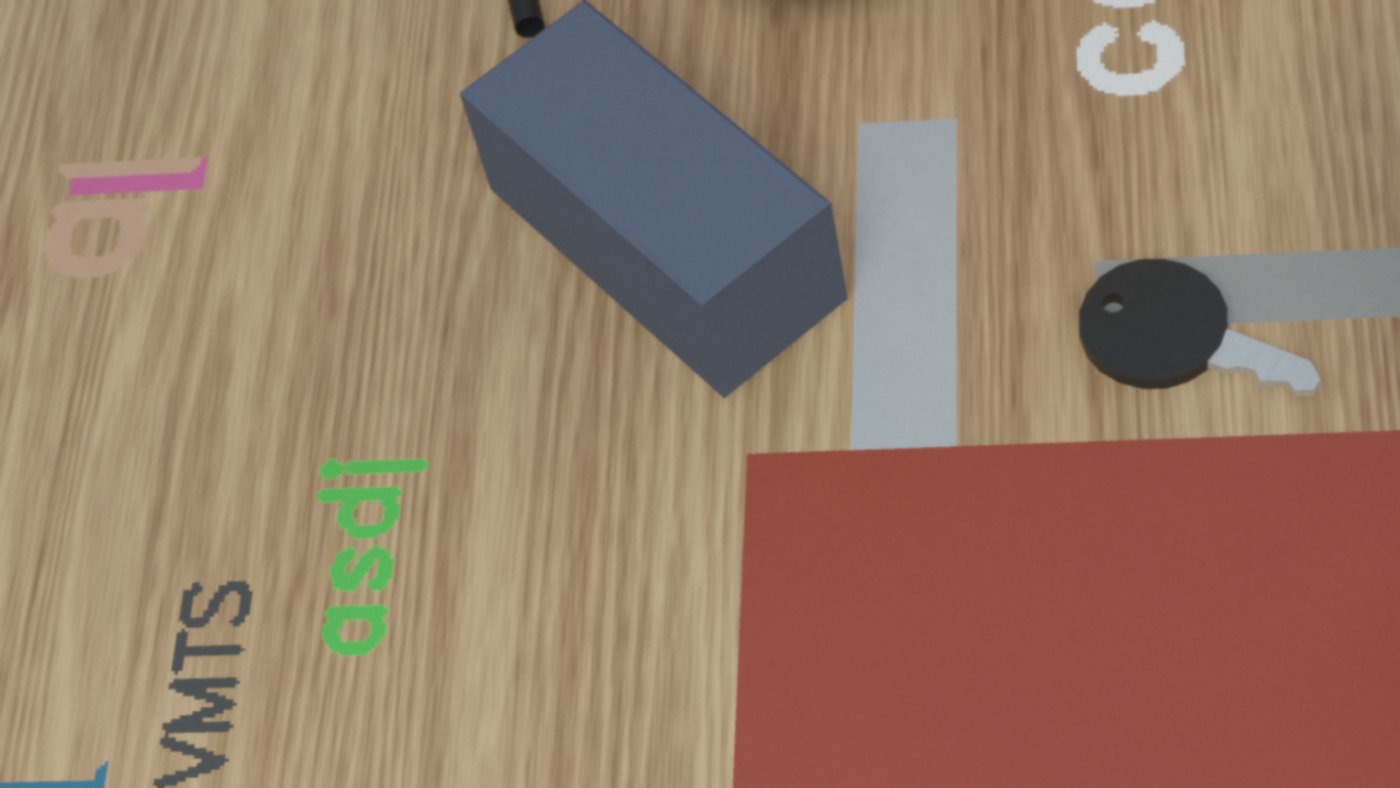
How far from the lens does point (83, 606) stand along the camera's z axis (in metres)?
0.556

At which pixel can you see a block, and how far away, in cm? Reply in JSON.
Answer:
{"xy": [657, 197], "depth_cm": 54.8}

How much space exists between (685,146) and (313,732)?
0.399 feet

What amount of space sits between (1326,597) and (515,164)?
0.541 ft

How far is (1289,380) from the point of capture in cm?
54.4

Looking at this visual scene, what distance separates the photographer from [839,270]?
1.835 ft

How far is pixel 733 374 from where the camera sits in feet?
1.826

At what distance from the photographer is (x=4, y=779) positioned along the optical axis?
538 millimetres

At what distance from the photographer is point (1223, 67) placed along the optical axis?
0.586 metres

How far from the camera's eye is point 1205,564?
529mm

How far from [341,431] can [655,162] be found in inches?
3.01

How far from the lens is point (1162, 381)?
1.795ft

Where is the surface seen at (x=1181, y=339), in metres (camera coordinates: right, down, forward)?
(0.085, -0.010, 0.551)

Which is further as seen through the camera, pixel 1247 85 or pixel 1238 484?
pixel 1247 85

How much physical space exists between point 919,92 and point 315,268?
11.9 centimetres

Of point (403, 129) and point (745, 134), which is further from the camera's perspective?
point (403, 129)

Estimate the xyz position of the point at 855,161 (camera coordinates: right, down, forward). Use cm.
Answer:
(2.9, -4.4, 58.6)
